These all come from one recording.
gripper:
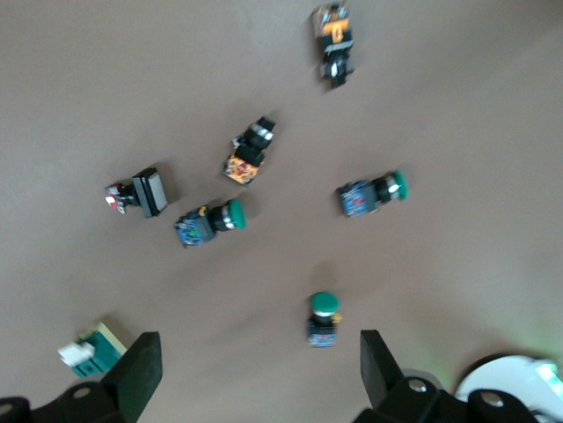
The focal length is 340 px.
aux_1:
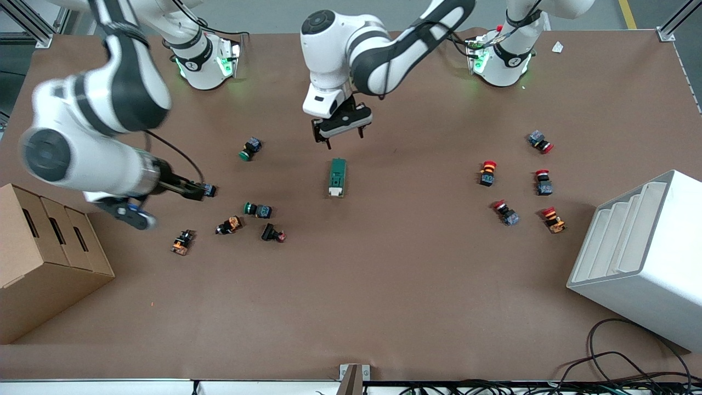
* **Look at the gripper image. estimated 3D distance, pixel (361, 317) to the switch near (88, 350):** 37.6 centimeters
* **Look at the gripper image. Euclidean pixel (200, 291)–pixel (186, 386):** 18.0 centimeters
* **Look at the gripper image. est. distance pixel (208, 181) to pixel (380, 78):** 23.0 centimeters
